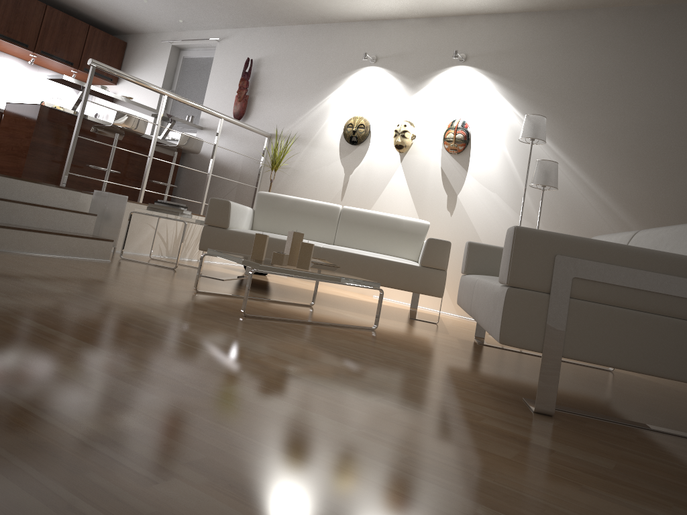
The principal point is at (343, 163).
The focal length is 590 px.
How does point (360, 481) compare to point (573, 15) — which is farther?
point (573, 15)

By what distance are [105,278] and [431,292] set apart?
2.07 metres

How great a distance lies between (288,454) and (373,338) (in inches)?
68.4

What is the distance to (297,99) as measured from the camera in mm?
6535

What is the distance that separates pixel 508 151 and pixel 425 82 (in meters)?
1.11

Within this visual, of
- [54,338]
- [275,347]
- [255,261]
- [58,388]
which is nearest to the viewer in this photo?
[58,388]

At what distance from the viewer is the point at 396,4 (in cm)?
572

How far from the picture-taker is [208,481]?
924 millimetres

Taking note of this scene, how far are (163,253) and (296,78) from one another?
95.3 inches

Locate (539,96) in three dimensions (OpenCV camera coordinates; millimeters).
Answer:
(1713, -582, 5128)

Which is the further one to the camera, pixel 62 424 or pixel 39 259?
pixel 39 259

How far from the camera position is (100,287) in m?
2.79

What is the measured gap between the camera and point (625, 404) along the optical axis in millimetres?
2336

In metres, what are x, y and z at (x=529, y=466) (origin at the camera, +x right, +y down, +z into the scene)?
(0.41, 0.67, 1.31)

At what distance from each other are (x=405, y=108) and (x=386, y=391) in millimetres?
4241

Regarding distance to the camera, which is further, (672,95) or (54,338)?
(672,95)

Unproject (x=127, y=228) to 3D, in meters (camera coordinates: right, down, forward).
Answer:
(-1.66, 0.50, 4.53)

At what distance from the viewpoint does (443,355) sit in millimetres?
2715

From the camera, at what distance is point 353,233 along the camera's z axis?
4.74m

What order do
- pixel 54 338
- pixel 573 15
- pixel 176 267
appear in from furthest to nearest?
pixel 573 15 > pixel 176 267 > pixel 54 338

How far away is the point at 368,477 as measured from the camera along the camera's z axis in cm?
107

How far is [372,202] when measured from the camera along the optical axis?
576 centimetres

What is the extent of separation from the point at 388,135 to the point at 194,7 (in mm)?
2863
